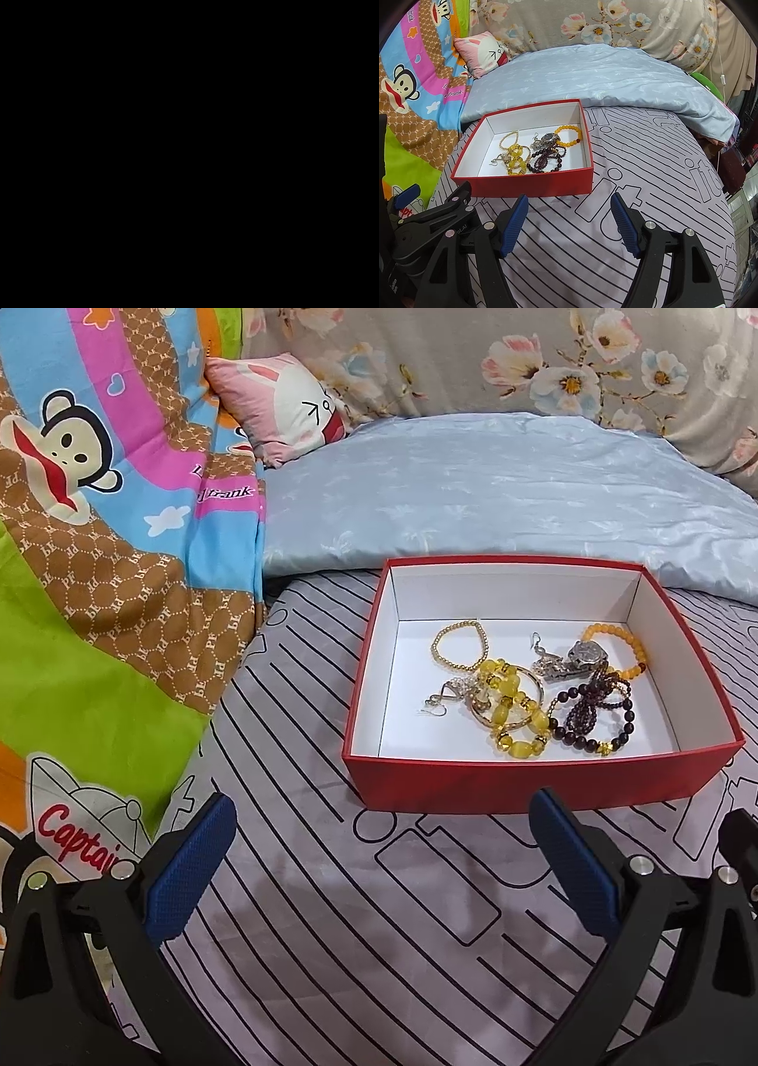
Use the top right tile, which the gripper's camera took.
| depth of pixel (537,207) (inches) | 8 |
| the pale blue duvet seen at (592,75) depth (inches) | 18 |
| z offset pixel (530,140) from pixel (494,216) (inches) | 4 |
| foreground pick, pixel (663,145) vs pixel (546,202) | pixel (546,202) |
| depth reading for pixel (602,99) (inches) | 14 |
